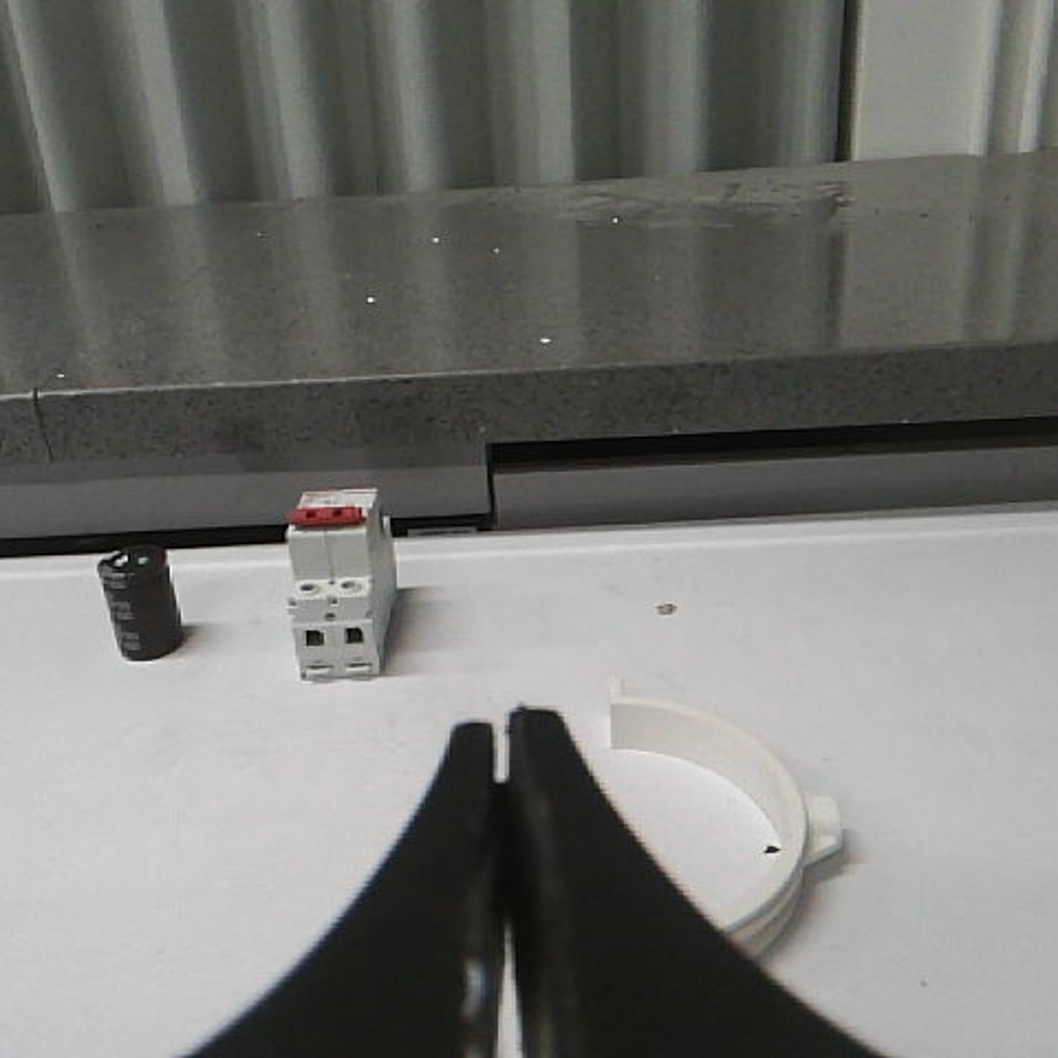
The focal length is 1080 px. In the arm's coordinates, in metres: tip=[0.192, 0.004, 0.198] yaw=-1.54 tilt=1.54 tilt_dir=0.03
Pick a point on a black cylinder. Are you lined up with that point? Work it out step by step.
Black cylinder: at (135, 574)
Going straight down, the gripper lands: below the picture
Gap right in the picture: about -0.175 m
Gap up in the picture: about 0.345 m
Picture right, in the arm's axes = (cos(yaw), sin(yaw)) = (cos(-1.54), sin(-1.54)) = (0.031, -1.000)
Picture up, in the arm's axes = (-sin(yaw), cos(yaw)) = (1.000, 0.031)
Move = gap right * picture right + gap up * picture up = -0.175 * (0.031, -1.000) + 0.345 * (1.000, 0.031) = (0.340, 0.186) m
New position = tip + move = (0.192, 0.004) + (0.340, 0.186) = (0.532, 0.190) m
Distance to move = sqrt(0.340^2 + 0.186^2) = 0.388 m
Lined up (within 0.02 m)? 0.388 >= 0.02, so no
